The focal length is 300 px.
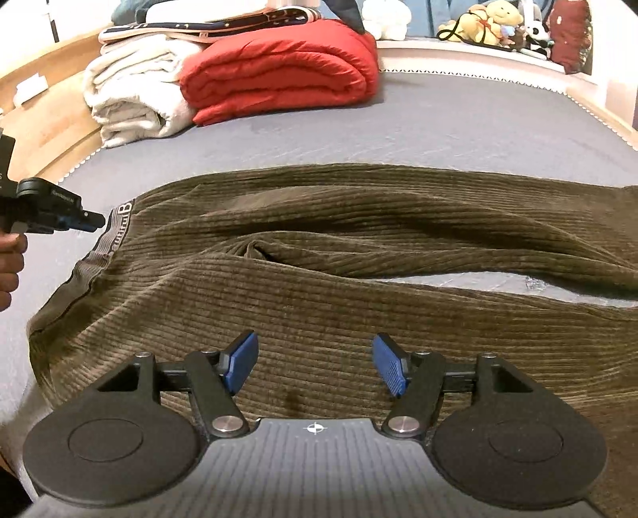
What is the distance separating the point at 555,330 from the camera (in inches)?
6.65

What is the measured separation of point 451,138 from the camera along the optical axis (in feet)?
1.59

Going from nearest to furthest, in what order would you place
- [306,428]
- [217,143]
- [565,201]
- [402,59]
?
[306,428] < [565,201] < [217,143] < [402,59]

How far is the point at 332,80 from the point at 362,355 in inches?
26.58

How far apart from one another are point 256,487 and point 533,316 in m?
0.22

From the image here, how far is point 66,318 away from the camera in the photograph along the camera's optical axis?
0.811 feet

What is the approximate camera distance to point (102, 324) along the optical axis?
0.24m

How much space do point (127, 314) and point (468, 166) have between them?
1.620 ft

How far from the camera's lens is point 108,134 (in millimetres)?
890

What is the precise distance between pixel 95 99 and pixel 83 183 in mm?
413

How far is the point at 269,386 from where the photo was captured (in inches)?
7.49

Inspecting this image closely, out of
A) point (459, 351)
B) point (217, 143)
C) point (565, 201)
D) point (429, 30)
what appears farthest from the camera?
point (429, 30)

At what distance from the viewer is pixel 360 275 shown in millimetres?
256

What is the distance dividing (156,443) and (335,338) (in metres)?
0.17

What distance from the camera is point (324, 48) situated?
1.857 feet

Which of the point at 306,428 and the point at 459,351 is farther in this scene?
the point at 459,351

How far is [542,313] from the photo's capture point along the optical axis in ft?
0.59

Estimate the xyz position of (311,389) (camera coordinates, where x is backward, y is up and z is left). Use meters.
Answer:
(-0.184, -0.080, 0.004)

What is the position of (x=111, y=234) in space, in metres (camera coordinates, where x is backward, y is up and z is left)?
(-0.368, 0.049, 0.310)

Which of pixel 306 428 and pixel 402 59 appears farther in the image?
pixel 402 59

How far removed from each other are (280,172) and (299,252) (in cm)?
18.2

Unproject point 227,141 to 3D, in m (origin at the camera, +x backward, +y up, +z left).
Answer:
(-0.638, 0.298, 0.215)

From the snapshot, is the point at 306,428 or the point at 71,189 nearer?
the point at 306,428
